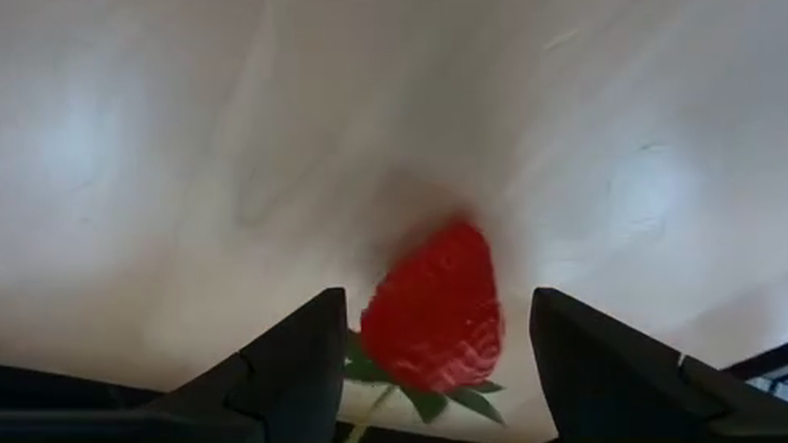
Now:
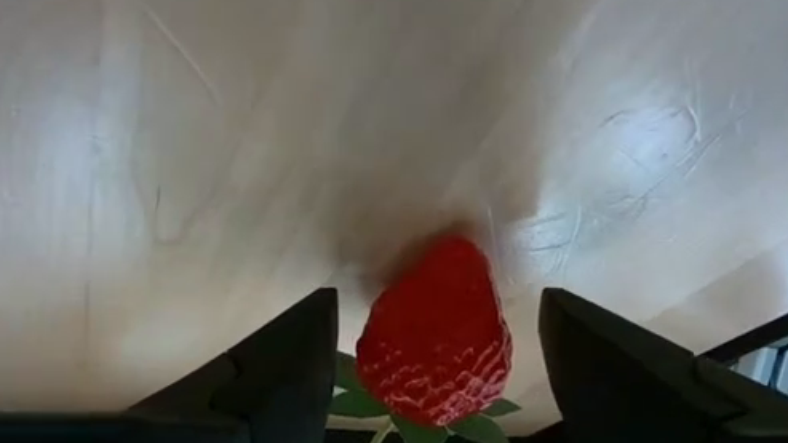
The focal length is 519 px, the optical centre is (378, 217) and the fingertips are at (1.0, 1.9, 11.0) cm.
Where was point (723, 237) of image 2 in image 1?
[715, 268]
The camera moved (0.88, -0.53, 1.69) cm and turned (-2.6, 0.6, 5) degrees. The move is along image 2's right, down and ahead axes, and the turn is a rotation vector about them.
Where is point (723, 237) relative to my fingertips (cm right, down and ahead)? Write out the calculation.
Same point in image 1: (715, 268)
Lens distortion: small
Corrected for the turn = (715, 268) rotated by (2.6, -0.6, -5) degrees = (709, 215)
Disparity in y = 215 - 237 = -22 px
Pixels from centre = 215 - 217 = -2 px
Depth = (focal length · move down - pixels from centre · move ahead) / disparity = (519 · (-0.53) - (-2) · 1.69) / (-22) = (-275.07 - (-3.38)) / (-22) = -271.69 / (-22) = 12.3 cm
Right of the camera = (x - centre x) · depth / focal length = (723 - 378) · 12.3 / 519 = 8.2 cm
Down from the camera = (y - centre y) · depth / focal length = (237 - 217) · 12.3 / 519 = 0.5 cm
Offset = (right, down, depth) - fingertips = (8.2, 0.5, 12.3) - (1.0, 1.9, 11.0) = (7.2, -1.4, 1.3) cm
Would the fingertips close on that exact spot? no
